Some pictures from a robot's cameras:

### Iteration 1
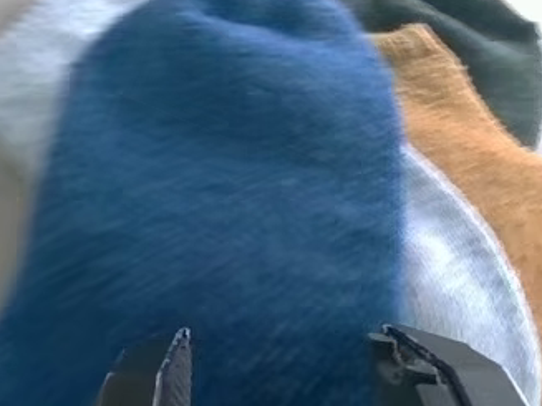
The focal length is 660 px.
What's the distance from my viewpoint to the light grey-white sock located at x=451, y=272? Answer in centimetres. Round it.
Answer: Around 13 cm.
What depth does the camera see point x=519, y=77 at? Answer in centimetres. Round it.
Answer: The depth is 22 cm.
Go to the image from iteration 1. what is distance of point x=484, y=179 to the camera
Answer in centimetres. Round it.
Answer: Approximately 17 cm.

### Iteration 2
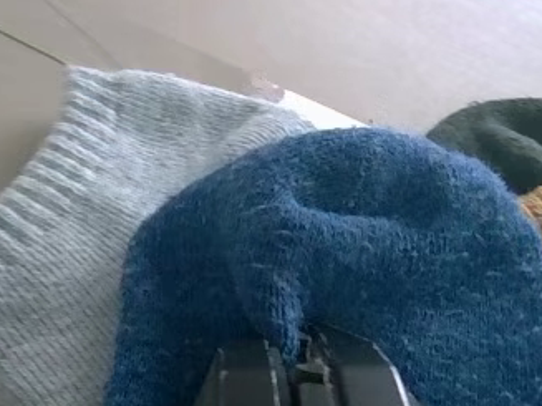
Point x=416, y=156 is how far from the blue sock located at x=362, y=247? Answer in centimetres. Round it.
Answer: approx 2 cm
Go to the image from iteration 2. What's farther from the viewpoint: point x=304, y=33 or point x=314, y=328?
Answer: Looks like point x=304, y=33.
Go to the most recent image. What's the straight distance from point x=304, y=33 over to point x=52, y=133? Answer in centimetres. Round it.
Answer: About 9 cm, straight-line.
